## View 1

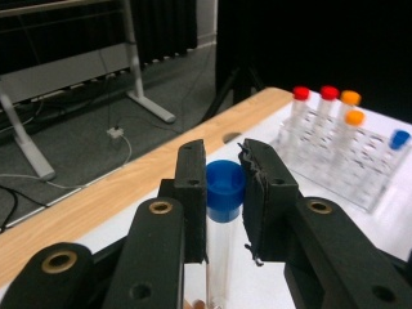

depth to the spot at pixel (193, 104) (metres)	1.88
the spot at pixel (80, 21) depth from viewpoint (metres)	1.73
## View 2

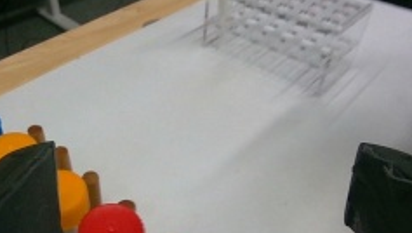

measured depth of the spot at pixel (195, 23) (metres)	0.52
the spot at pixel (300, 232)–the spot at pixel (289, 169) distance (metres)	0.06
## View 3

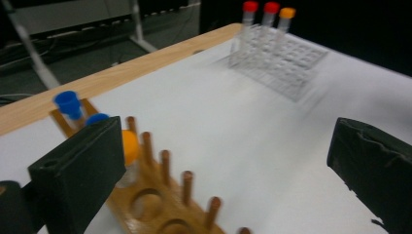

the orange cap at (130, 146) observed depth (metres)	0.13
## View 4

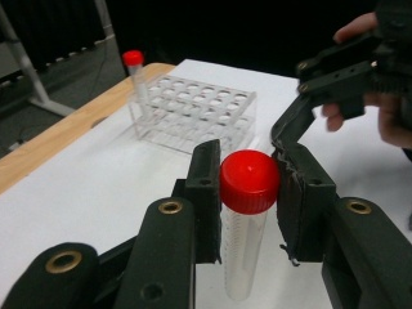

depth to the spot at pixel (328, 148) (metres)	0.38
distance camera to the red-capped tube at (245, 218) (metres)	0.09
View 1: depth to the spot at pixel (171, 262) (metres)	0.05
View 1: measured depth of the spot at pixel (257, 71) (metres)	1.52
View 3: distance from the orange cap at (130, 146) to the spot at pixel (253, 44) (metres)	0.33
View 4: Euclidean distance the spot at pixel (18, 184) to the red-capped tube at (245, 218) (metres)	0.37
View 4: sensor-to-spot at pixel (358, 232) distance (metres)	0.06
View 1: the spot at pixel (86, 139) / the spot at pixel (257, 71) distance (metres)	1.02
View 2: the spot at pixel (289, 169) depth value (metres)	0.32
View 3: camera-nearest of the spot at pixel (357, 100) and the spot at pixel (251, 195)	spot at pixel (251, 195)
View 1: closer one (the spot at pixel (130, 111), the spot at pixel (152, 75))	spot at pixel (130, 111)
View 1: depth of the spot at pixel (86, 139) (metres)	1.56
